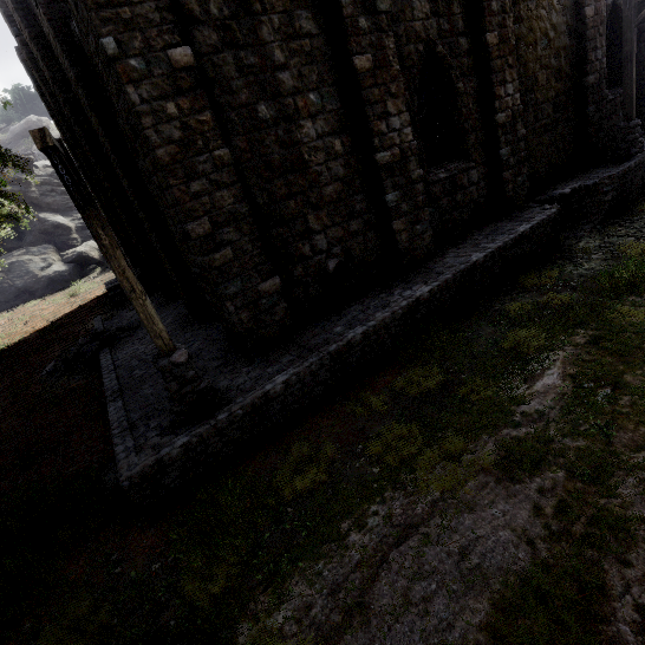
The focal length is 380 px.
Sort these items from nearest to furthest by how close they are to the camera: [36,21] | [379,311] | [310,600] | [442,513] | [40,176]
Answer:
1. [310,600]
2. [442,513]
3. [379,311]
4. [36,21]
5. [40,176]

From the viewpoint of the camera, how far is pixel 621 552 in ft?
11.7

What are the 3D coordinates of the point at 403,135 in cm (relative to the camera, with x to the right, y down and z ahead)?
(198, -457, 934)

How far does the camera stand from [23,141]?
52.7 m

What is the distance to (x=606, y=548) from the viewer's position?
365 cm

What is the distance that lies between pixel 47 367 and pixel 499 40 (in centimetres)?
1768

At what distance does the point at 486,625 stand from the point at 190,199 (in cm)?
745

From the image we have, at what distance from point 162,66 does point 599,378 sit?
28.7 feet

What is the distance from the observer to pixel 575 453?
4.75m

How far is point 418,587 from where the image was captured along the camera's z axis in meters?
3.82

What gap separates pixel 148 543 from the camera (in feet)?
18.2

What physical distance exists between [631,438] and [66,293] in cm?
3035

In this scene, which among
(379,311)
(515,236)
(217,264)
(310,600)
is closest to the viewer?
(310,600)

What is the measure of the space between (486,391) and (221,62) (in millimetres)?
7696

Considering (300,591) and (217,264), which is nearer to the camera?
(300,591)

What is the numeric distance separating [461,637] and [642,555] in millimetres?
1890

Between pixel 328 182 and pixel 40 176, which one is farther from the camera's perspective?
pixel 40 176

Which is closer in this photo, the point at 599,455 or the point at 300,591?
the point at 300,591

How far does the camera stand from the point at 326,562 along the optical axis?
4.36 meters

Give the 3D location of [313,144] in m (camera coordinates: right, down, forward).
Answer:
(-0.19, -3.96, 8.53)

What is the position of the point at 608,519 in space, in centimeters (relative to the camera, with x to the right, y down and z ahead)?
(301, 207, 392)

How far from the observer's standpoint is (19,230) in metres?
30.9

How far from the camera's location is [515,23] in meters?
11.3
